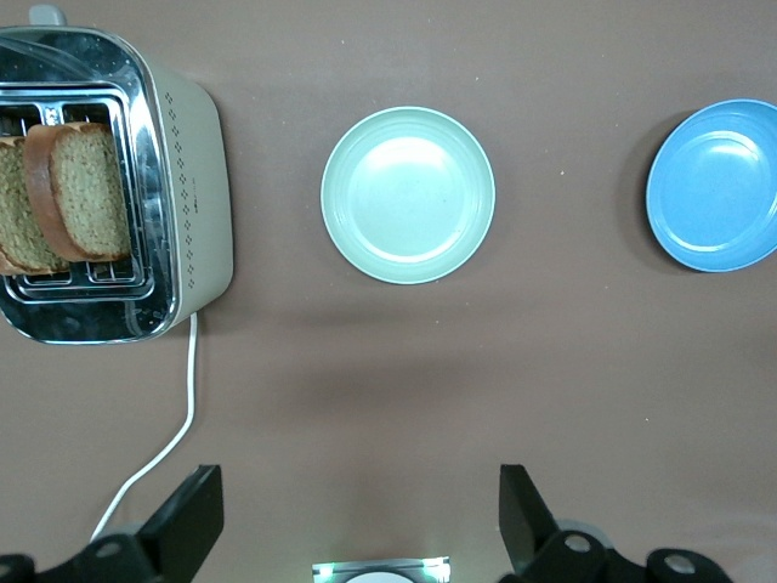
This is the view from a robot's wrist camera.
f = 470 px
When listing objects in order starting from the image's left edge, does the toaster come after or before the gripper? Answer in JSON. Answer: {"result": "before"}
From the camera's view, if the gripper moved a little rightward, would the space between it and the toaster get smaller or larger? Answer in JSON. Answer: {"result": "larger"}
